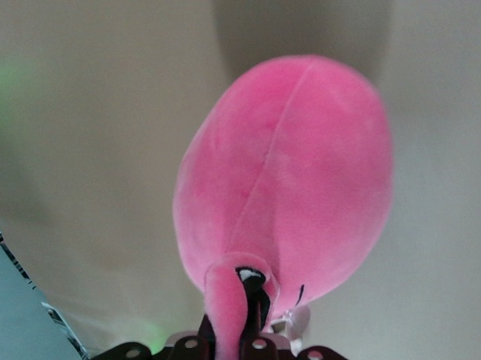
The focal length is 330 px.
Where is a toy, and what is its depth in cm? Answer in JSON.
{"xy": [294, 171], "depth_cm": 17.2}
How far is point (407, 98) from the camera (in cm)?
30.3
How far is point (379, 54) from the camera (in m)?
0.290
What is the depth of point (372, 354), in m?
0.551
